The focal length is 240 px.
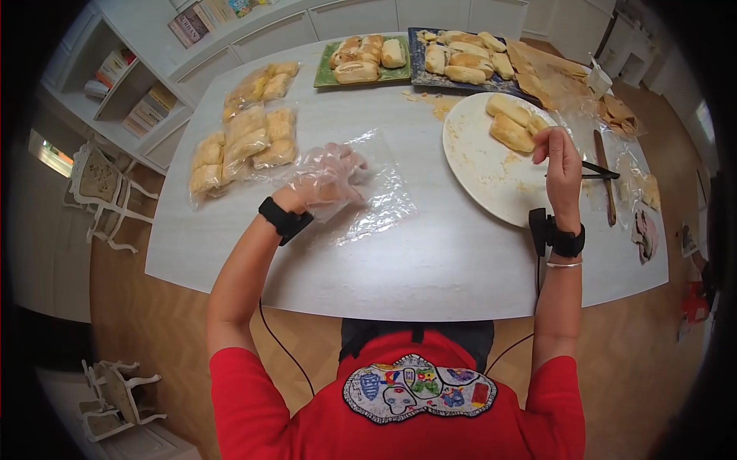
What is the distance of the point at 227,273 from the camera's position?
10.43 inches

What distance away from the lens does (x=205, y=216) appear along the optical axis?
0.452m

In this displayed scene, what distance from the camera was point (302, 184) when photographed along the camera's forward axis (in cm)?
28.7

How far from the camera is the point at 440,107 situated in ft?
1.415

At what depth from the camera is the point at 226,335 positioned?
236mm

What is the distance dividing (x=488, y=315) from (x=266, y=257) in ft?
1.127

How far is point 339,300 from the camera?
14.48 inches

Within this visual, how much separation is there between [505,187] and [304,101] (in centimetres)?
48.2

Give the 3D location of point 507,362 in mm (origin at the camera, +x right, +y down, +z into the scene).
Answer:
(706, 671, 910)

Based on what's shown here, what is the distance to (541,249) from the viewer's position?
288 millimetres

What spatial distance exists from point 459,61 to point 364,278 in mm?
527

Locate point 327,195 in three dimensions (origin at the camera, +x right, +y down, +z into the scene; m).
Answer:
(-0.056, -0.049, 0.313)

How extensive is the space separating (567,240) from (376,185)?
0.321 m

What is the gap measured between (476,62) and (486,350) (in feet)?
2.351

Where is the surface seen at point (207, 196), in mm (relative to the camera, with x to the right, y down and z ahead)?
(-381, -83, 456)

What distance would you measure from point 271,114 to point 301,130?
3.89 inches

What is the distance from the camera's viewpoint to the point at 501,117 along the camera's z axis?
0.363 meters

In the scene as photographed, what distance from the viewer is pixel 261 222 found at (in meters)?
0.276
